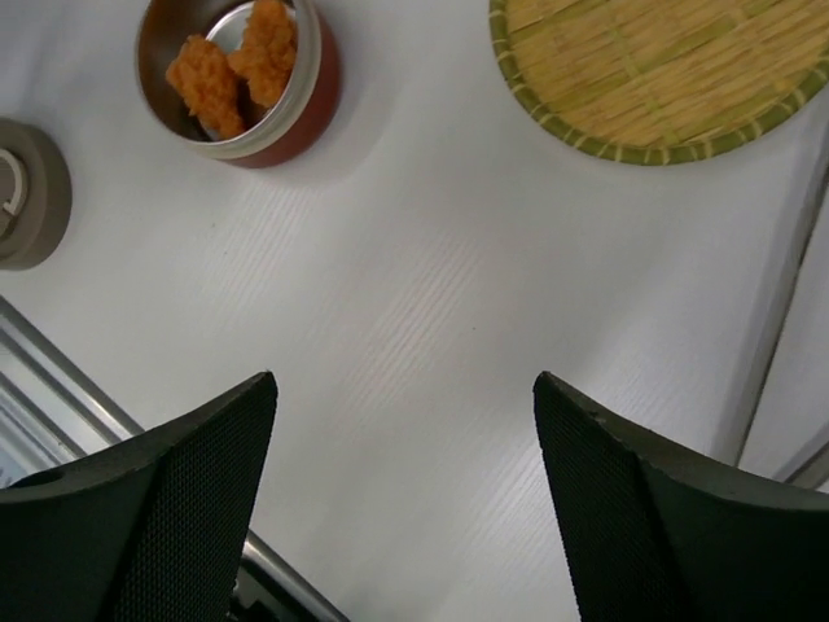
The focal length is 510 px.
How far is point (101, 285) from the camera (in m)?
0.38
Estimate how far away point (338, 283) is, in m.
0.33
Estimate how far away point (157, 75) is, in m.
0.31
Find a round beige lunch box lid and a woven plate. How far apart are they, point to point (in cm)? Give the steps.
Round beige lunch box lid: pixel (35, 187), depth ≈ 37.3 cm
Woven plate: pixel (635, 80), depth ≈ 26.8 cm
Offset across the image ≈ 40.1 cm
Depth offset = 37.3 - 26.8 = 10.5 cm
Straight-line distance = √(offset across the image² + depth offset²) = √(40.1² + 10.5²) = 41.5 cm
